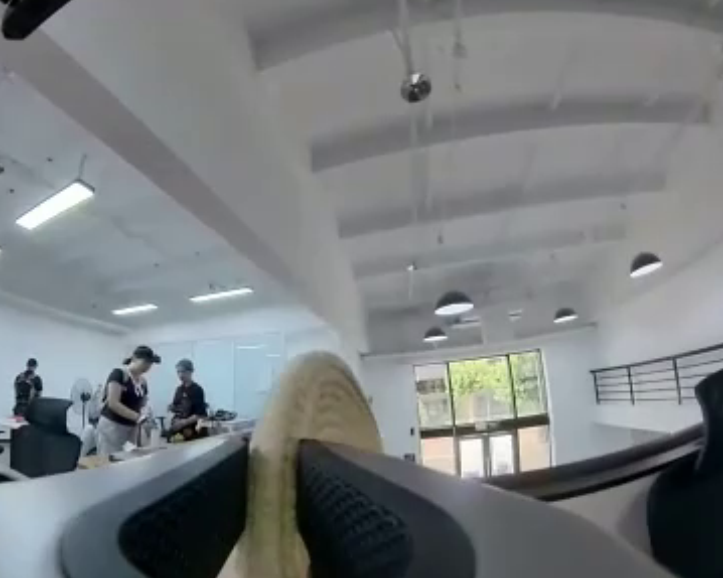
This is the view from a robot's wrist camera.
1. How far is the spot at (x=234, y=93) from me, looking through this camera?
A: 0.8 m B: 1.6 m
B
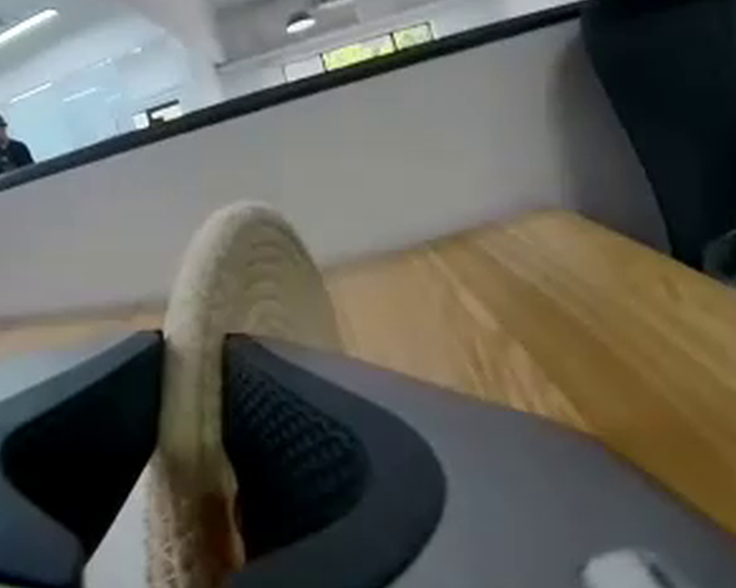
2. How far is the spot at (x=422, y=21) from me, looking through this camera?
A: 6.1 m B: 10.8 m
A
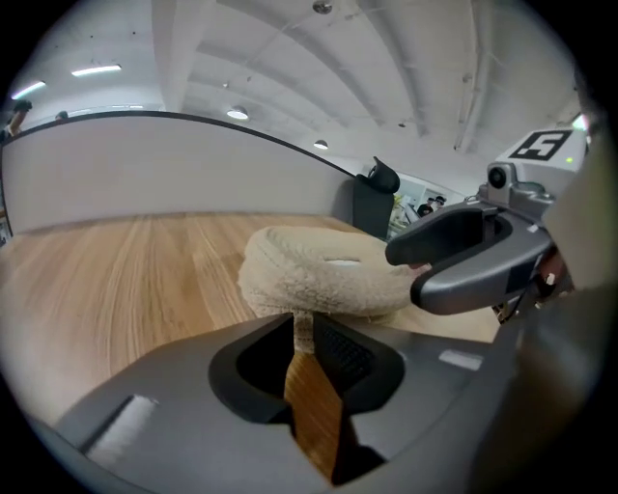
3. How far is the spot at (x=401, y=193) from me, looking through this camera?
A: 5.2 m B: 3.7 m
A
